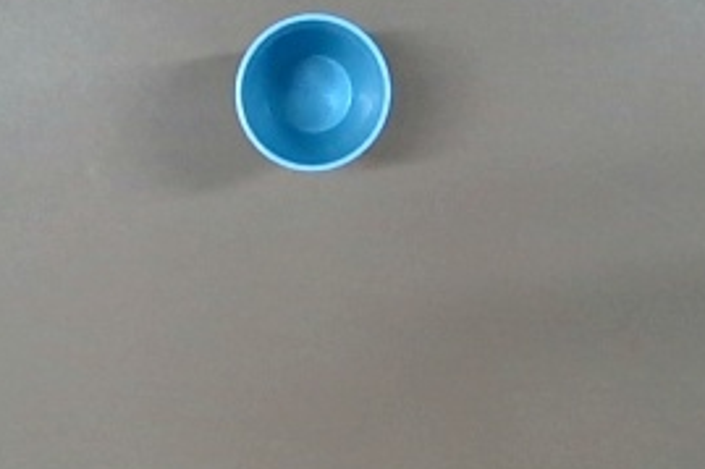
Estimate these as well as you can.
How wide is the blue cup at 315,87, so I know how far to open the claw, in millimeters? 85
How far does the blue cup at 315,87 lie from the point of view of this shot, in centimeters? 59.1
